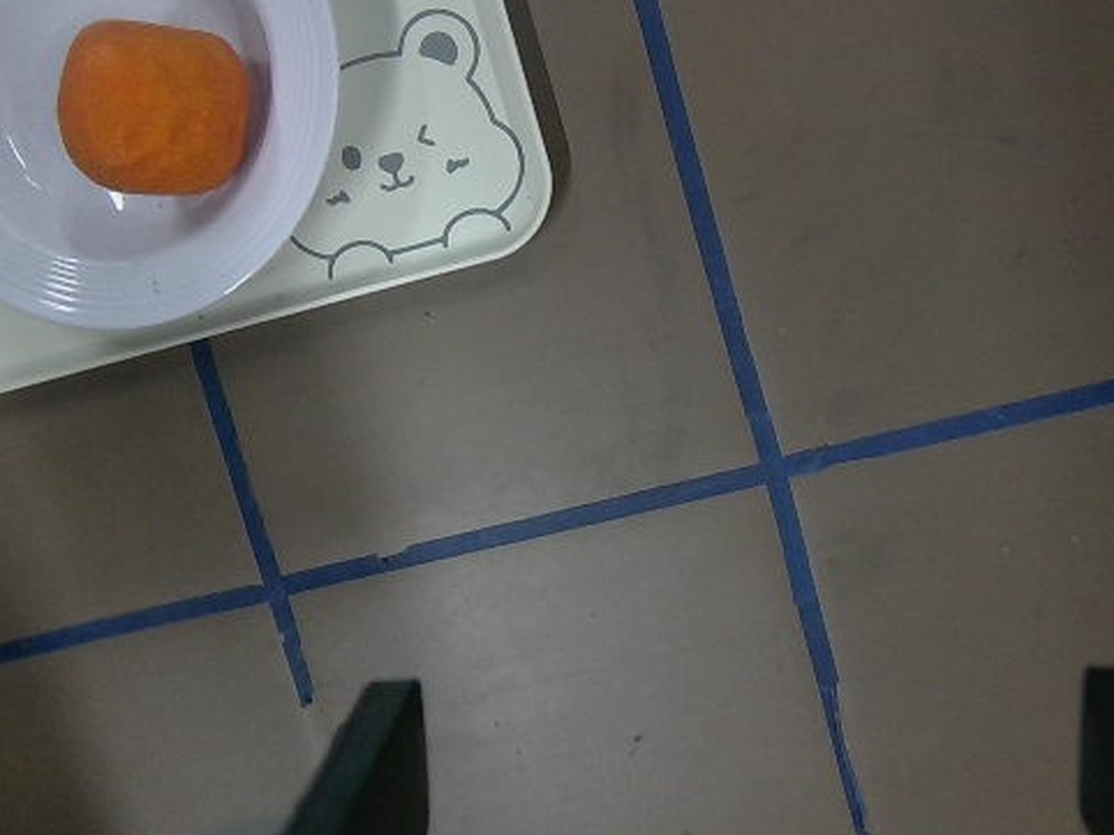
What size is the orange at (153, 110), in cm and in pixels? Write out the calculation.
Physical size ~ 6.8 cm
Edge pixels: (147, 191), (160, 26)
Size in pixels = sqrt((160 - 147)**2 + (191 - 26)**2) = 166 px
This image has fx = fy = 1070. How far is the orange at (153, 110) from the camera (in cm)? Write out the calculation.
Depth = focal length * physical size / size in pixels = 1070 * 6.8 / 166 = 43.8 cm
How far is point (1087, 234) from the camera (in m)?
0.44
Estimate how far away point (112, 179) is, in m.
0.43
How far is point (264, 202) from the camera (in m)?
0.46
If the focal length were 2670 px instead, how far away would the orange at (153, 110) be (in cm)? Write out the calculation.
Depth = focal length * physical size / size in pixels = 2670 * 6.8 / 166 = 109.4 cm
